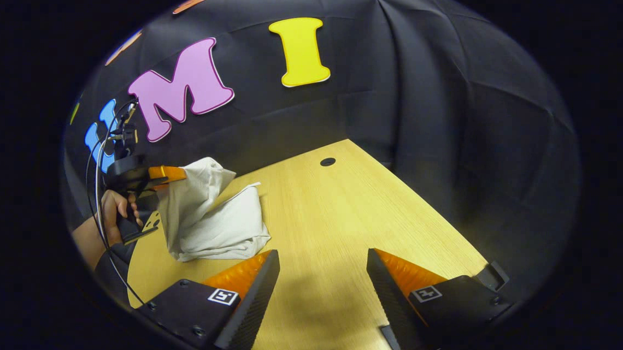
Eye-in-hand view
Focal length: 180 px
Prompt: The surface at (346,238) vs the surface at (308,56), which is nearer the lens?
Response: the surface at (346,238)

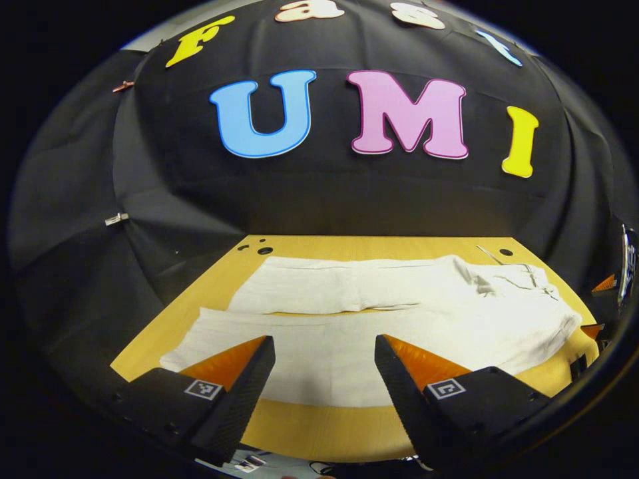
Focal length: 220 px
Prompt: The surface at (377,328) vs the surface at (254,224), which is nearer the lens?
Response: the surface at (377,328)

